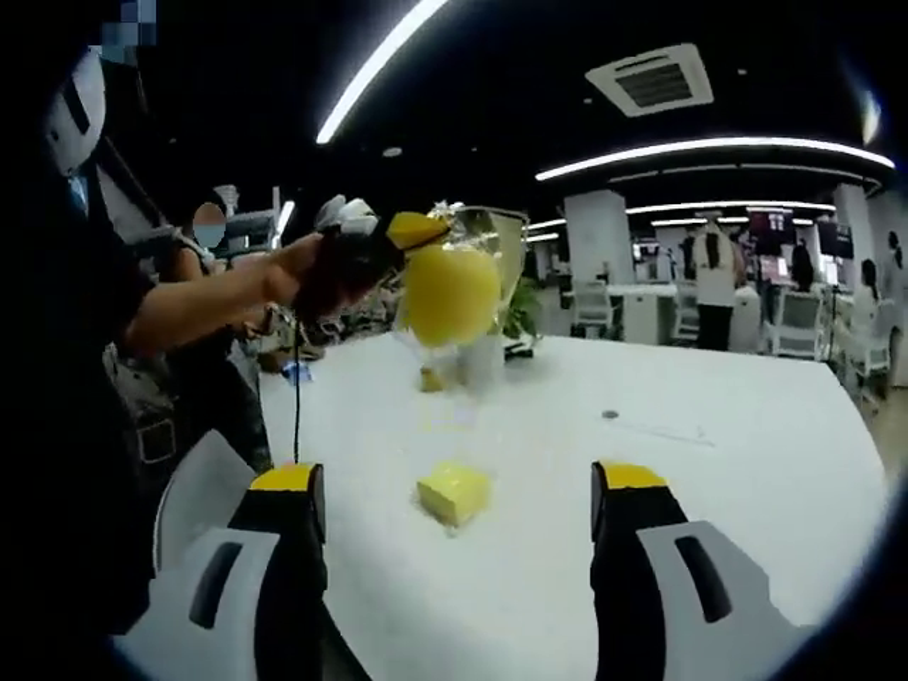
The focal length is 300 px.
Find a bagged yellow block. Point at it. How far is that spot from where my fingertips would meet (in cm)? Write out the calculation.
Where the fingertips would meet: pixel (480, 457), depth ≈ 12.8 cm
Bagged yellow block: pixel (451, 292), depth ≈ 20.7 cm
Forward = object depth − fingertip depth = 20.7 − 12.8 = 7.9 cm
Right of the fingertips ≈ -1.4 cm
Down from the fingertips ≈ -8.5 cm
Straight-line distance = √(forward² + right² + down²) = √(7.9² + (-1.4)² + (-8.5)²) = 11.7 cm
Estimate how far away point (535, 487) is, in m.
0.392
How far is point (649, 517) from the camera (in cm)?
6.3
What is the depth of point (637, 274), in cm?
472.1
